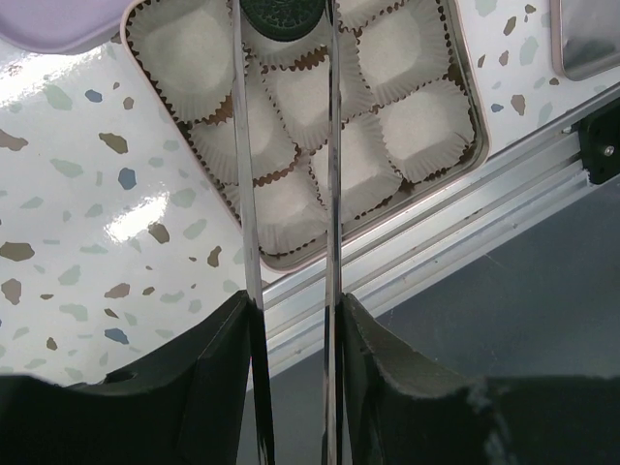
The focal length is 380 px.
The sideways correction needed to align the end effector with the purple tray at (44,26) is 0.151 metres to the left.
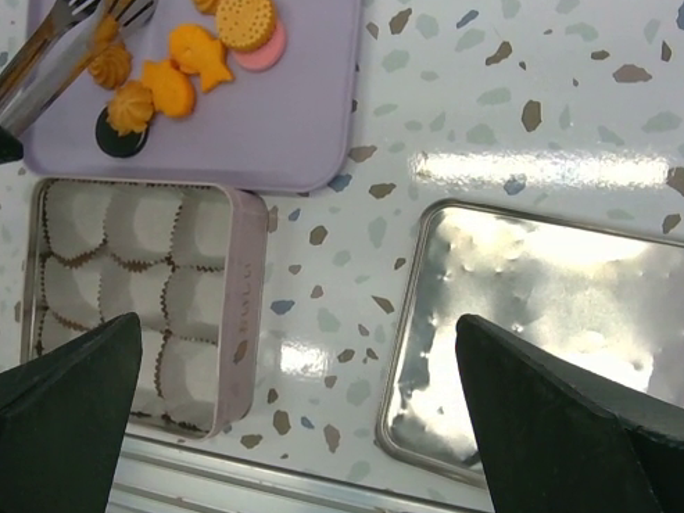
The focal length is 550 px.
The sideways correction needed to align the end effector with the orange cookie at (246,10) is 0.041 metres to the left.
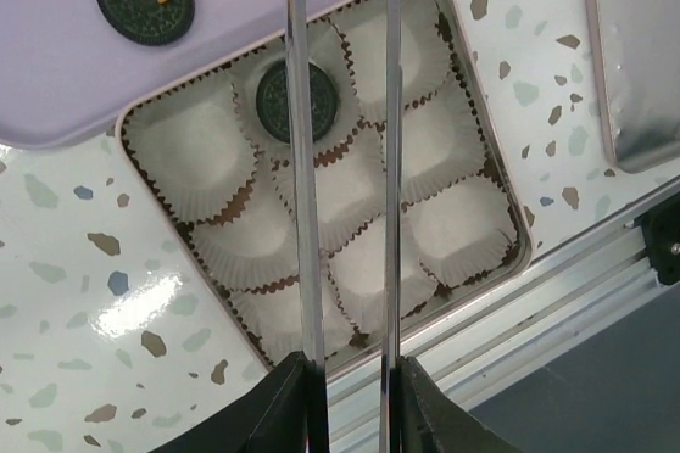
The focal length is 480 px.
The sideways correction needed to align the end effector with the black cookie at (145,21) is 0.109 metres to the left.
